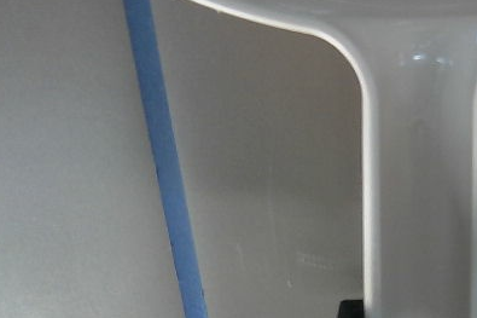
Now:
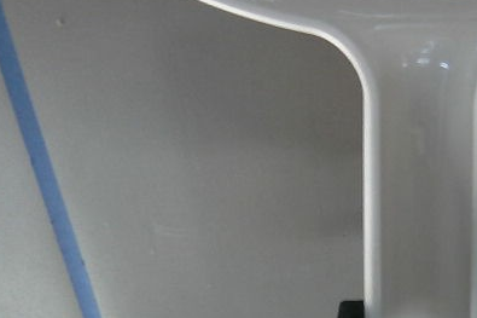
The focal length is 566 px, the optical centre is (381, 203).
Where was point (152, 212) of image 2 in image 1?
[296, 238]
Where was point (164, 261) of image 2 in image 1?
[300, 296]
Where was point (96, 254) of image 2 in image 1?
[218, 283]
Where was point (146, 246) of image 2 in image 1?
[282, 276]
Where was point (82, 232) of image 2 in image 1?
[206, 257]
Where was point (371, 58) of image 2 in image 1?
moved
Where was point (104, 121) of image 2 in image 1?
[255, 129]
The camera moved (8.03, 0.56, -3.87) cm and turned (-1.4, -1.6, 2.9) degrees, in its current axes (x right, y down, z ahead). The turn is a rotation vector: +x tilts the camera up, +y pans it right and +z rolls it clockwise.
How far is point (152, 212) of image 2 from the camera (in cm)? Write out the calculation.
In image 1: (296, 238)
Lens distortion: small
With the camera's turn undone = (296, 238) rotated by (1.4, 1.6, -2.9) degrees = (314, 228)
Disparity in x = 314 − 152 = 162 px
Pixels from centre = 314 − 381 = -67 px
Depth = (focal length × move right − pixels from centre × move ahead) / disparity = (566 × 8.03 − (-67) × (-3.87)) / 162 = (4544.98 − 259.29) / 162 = 4285.69 / 162 = 26.5 cm
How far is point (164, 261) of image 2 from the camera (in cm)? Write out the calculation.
In image 1: (300, 296)
Lens distortion: small
With the camera's turn undone = (300, 296) rotated by (1.4, 1.6, -2.9) degrees = (321, 285)
Disparity in x = 321 − 164 = 157 px
Pixels from centre = 321 − 381 = -60 px
Depth = (focal length × move right − pixels from centre × move ahead) / disparity = (566 × 8.03 − (-60) × (-3.87)) / 157 = (4544.98 − 232.2) / 157 = 4312.78 / 157 = 27.5 cm
